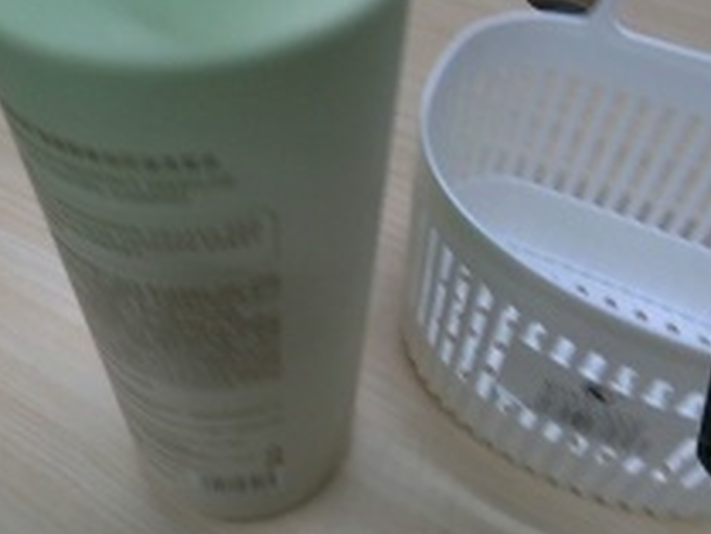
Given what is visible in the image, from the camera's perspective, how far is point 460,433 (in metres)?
0.266

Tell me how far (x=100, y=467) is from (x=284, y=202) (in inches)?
6.22

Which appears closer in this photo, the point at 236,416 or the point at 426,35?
the point at 236,416

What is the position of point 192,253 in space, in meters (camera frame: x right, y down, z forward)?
(-0.030, -0.003, 0.134)

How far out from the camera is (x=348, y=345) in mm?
192

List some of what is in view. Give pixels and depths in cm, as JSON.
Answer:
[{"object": "bottle", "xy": [188, 178], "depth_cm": 12.1}]

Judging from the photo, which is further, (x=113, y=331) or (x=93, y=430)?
(x=93, y=430)

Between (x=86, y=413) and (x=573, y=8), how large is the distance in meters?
0.360

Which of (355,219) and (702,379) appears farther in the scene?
(702,379)

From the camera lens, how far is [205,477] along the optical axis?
21.1 cm

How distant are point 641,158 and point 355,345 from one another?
0.511 ft

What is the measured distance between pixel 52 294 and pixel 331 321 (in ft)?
0.549

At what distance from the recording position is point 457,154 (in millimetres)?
286

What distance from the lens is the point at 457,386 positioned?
0.247m

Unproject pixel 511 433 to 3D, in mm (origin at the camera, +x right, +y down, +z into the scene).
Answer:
(49, 54, 244)

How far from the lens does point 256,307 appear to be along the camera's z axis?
151 mm

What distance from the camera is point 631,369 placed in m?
0.190

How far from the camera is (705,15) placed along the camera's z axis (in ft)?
1.460
